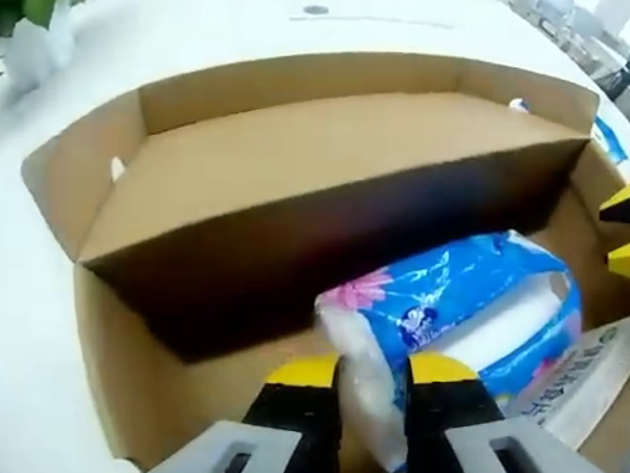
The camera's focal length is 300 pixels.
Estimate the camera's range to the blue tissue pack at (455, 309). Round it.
0.12 m
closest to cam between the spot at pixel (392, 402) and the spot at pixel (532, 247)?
the spot at pixel (392, 402)
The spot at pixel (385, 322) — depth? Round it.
0.12 m
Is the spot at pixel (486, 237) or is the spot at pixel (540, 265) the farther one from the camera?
the spot at pixel (486, 237)
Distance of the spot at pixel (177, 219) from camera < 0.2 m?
yes
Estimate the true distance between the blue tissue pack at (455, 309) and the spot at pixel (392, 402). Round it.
0.05 m
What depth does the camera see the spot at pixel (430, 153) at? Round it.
0.11 m
